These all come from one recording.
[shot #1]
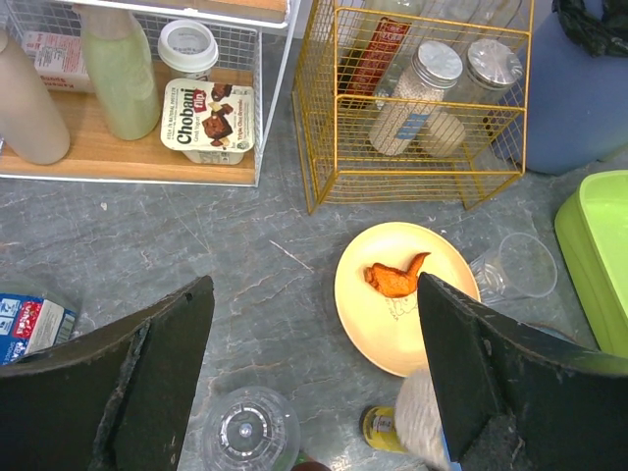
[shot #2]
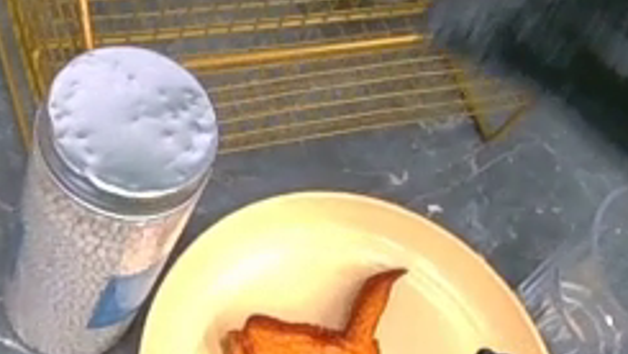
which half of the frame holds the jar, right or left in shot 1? Right.
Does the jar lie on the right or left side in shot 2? Left.
